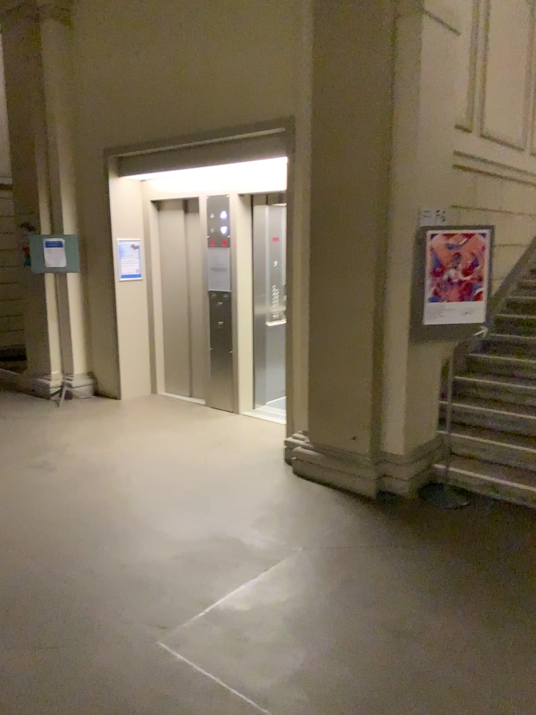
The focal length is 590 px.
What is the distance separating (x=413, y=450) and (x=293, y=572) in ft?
5.03

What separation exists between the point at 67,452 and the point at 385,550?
9.10 feet

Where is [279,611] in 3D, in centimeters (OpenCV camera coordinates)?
(6, 123, 278)

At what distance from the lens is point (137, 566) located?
315cm

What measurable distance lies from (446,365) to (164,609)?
9.01 ft

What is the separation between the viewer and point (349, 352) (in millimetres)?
4098

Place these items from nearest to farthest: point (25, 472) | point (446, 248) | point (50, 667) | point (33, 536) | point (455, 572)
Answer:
point (50, 667), point (455, 572), point (33, 536), point (446, 248), point (25, 472)

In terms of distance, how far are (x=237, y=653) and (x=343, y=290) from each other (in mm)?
2389

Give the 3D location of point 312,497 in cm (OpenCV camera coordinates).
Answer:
(31, 101, 404)

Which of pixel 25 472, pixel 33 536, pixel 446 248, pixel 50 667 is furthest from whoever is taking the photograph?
pixel 25 472

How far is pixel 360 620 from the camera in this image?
2.71 meters

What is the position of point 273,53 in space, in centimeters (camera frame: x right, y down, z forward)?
(5, -233, 466)

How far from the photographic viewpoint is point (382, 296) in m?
3.93

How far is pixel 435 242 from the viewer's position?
147 inches

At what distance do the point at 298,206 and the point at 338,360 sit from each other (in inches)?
45.8

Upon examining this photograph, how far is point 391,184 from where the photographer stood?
12.4 ft

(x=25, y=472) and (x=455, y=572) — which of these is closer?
(x=455, y=572)

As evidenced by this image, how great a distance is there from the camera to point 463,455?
4395mm

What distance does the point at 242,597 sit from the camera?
114 inches

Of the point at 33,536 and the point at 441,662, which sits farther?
the point at 33,536

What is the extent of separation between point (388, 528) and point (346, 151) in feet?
7.93

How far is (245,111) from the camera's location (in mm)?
4887
